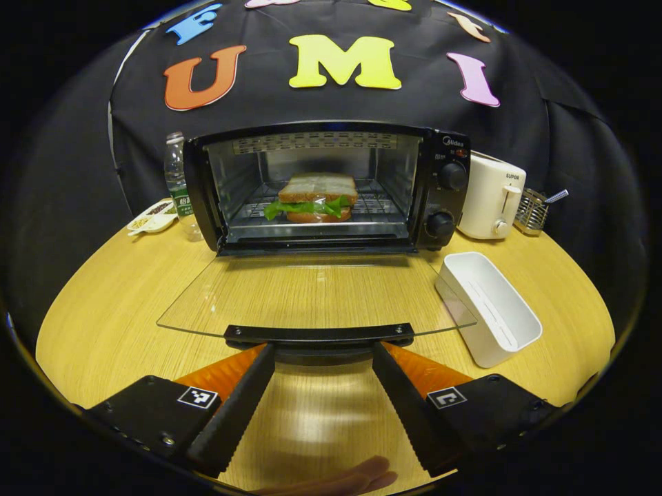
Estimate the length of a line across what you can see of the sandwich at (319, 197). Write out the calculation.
True size ≈ 9.9 cm
Edges: (278, 197), (356, 197)
Size in pixels = 356 − 278 = 78 px
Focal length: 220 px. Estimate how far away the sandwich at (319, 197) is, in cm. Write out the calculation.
Depth = focal length × true size / size in pixels = 220 × 9.9 / 78 = 27.9 cm
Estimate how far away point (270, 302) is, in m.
0.244
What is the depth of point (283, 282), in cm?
27.3
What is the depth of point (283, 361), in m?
0.147
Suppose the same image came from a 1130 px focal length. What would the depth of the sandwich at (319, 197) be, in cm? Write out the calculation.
Depth = focal length × true size / size in pixels = 1130 × 9.9 / 78 = 143.4 cm
